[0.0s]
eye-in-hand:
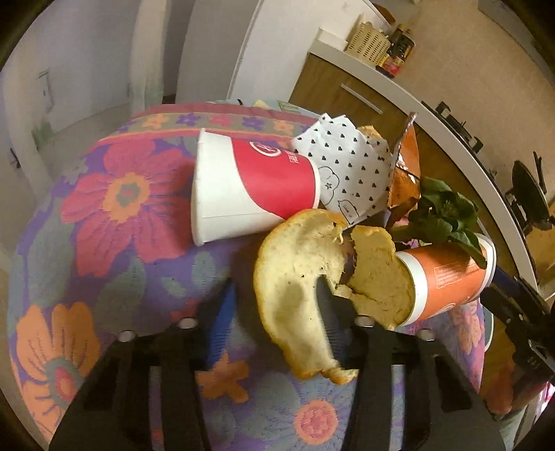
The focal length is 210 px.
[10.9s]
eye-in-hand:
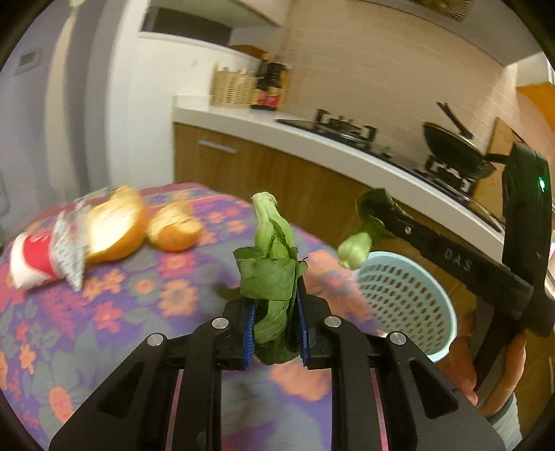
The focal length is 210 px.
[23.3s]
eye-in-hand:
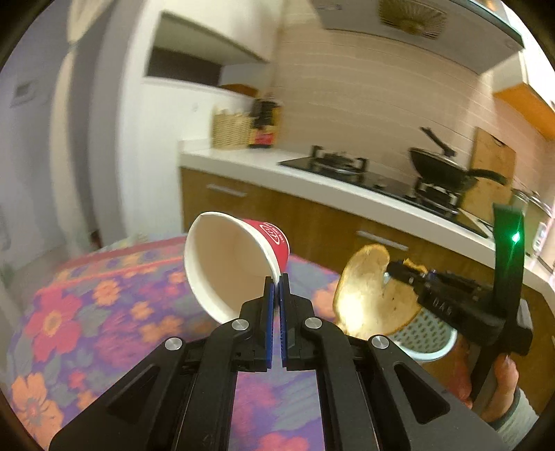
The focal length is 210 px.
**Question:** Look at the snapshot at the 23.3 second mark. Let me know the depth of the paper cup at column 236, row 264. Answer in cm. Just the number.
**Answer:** 15.8

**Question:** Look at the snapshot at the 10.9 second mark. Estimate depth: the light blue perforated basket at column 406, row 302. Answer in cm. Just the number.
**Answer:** 44.2

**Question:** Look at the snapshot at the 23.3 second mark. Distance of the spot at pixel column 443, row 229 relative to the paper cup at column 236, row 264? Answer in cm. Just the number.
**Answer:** 50.5

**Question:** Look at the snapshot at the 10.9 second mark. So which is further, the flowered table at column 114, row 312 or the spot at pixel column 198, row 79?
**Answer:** spot at pixel column 198, row 79

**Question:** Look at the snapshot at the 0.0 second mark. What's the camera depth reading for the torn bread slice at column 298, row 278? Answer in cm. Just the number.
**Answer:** 12.3

